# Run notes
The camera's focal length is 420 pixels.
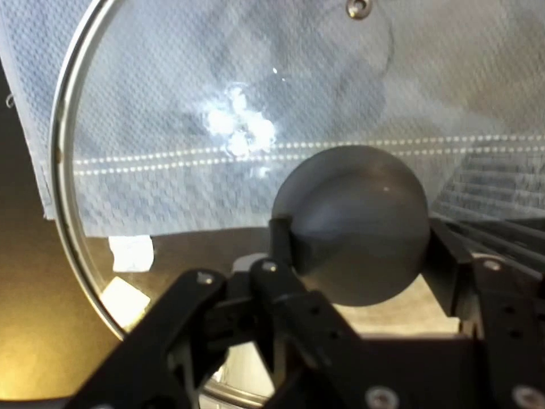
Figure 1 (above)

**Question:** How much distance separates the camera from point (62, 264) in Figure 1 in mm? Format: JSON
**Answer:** {"value_mm": 370}

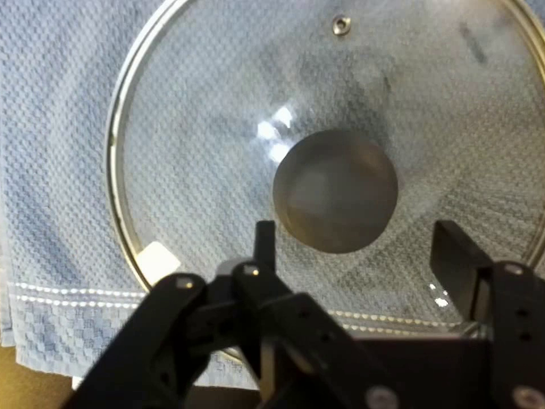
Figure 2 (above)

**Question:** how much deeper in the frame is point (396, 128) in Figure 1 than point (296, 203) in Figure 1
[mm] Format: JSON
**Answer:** {"value_mm": 148}

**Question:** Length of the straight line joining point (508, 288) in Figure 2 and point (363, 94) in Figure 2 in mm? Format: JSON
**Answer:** {"value_mm": 156}

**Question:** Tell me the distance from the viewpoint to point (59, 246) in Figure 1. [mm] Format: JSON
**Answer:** {"value_mm": 363}

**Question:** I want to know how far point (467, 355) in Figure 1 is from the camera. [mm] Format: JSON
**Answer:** {"value_mm": 90}

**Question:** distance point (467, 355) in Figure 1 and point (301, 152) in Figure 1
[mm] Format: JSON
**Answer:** {"value_mm": 240}

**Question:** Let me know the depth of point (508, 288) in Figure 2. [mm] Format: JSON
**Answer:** {"value_mm": 110}

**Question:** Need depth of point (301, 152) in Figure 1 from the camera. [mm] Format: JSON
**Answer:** {"value_mm": 318}

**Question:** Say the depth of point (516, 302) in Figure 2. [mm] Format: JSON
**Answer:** {"value_mm": 99}

